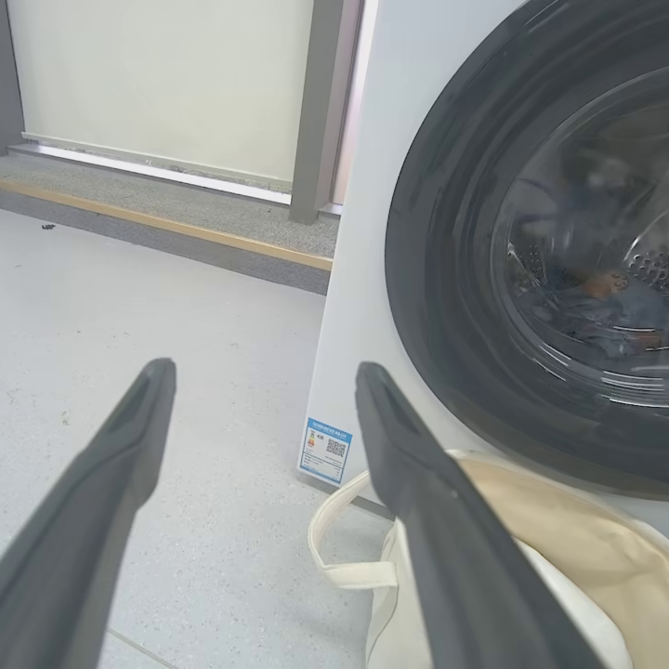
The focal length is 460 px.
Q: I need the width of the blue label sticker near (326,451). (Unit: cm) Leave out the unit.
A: 6.1
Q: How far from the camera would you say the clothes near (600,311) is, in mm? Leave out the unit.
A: 468
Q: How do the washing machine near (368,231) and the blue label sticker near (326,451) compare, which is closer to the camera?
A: washing machine
